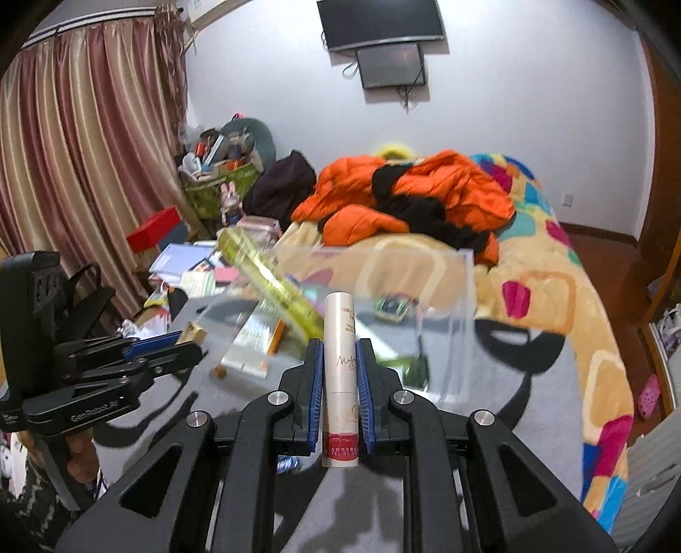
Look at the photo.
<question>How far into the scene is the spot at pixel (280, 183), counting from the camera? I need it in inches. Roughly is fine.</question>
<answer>39</answer>
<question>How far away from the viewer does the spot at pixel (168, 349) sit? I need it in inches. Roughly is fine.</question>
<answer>6</answer>
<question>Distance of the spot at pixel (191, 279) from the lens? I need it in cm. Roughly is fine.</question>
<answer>80</answer>
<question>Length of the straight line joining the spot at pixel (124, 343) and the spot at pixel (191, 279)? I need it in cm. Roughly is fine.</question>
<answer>71</answer>
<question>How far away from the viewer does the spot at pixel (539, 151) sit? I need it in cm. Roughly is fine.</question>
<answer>116</answer>
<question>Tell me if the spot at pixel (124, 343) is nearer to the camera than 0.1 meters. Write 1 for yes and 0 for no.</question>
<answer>0</answer>
